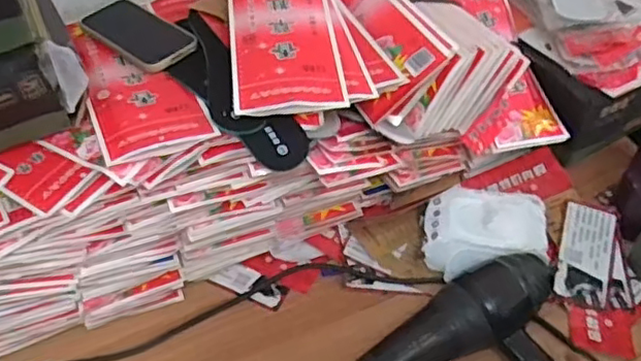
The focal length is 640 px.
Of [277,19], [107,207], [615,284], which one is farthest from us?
[615,284]

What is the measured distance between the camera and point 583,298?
809mm

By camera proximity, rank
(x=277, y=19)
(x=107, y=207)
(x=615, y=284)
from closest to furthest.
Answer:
(x=107, y=207)
(x=277, y=19)
(x=615, y=284)

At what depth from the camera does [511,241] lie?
30.91 inches

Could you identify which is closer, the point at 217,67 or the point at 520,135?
the point at 217,67

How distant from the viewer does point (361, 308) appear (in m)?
0.792

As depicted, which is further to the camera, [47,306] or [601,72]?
[601,72]

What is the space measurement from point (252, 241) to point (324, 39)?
26.6 cm

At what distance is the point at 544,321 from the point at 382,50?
377mm

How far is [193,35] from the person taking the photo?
2.479 feet

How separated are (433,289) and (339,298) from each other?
0.389 ft

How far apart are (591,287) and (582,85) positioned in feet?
0.872

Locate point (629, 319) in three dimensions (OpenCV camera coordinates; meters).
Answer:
(0.369, 0.167, 0.798)

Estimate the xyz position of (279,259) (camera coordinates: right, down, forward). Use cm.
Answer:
(-5.4, 10.3, 83.4)

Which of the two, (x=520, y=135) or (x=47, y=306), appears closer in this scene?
(x=47, y=306)

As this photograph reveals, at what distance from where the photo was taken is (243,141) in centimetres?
67.1

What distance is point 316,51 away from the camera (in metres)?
0.712

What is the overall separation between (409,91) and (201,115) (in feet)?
0.789

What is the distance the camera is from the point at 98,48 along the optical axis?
75.9 centimetres

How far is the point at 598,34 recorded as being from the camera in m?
0.890

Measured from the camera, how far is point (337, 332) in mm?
765

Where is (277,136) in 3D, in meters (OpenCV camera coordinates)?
(-0.046, -0.046, 0.671)

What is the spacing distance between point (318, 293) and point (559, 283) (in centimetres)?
29.8
